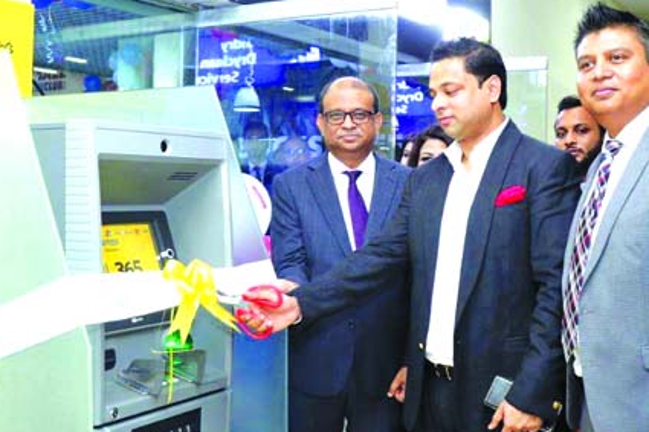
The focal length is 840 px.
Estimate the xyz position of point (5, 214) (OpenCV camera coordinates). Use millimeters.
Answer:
(-544, -4, 1502)

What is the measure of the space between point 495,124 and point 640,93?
0.49 metres

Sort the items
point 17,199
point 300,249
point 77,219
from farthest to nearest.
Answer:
point 300,249 > point 77,219 > point 17,199

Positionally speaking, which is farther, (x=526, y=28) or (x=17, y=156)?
(x=526, y=28)

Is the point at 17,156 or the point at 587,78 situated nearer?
the point at 17,156

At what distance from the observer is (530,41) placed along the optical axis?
796 cm

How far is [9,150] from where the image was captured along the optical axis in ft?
4.98

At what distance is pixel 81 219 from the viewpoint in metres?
1.94

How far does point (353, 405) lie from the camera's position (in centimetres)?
274

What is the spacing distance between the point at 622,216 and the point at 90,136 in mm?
1204

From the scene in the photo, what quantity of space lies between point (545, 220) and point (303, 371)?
3.17 feet

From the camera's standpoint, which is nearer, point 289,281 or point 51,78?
point 289,281

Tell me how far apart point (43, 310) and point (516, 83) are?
218 inches

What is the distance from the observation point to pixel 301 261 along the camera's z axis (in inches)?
109

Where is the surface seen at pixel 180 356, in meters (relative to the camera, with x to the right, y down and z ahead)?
(-0.37, 0.37, 2.26)

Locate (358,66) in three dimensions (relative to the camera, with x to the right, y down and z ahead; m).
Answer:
(0.15, -0.69, 3.85)

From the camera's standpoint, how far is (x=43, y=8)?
343cm

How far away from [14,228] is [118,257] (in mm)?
736

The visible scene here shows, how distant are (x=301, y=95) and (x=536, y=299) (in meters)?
2.08

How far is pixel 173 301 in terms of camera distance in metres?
1.84

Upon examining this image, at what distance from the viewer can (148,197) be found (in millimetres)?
2321

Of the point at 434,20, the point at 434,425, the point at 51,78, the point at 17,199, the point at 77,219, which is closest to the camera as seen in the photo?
the point at 17,199

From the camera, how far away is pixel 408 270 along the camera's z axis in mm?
2682
